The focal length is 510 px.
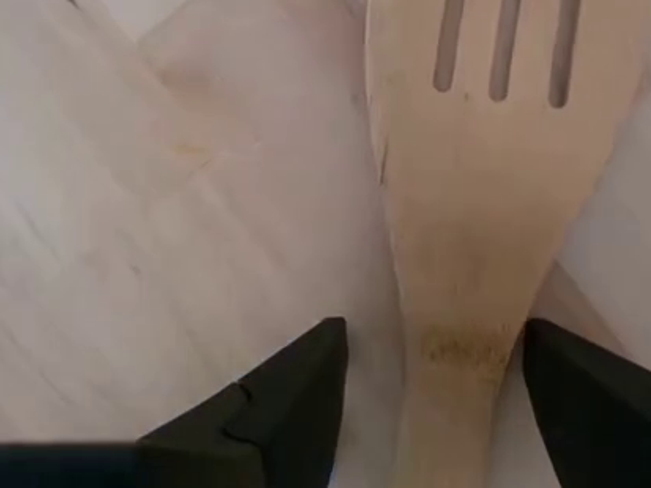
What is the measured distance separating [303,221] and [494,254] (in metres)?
0.037

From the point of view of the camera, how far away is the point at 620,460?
0.065 m

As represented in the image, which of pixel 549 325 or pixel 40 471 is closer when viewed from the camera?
pixel 40 471

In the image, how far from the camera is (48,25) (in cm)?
10.9

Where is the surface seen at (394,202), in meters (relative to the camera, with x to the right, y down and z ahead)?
(0.013, -0.008, 0.094)

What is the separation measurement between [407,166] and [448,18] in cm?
2.9

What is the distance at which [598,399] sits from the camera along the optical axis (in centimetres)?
7.0

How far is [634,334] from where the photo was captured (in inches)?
3.51

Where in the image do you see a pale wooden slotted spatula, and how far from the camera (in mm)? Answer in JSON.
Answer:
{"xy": [491, 173], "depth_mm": 92}

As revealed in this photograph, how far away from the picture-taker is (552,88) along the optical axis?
0.090m

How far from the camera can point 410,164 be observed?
9.3cm

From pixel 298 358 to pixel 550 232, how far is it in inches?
2.00

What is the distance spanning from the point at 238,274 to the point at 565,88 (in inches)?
2.79

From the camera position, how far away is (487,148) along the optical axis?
92mm

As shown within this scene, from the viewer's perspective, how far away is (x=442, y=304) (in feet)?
0.304

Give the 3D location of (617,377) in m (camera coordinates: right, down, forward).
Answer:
(0.044, 0.020, 0.071)

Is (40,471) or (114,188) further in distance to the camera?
(114,188)
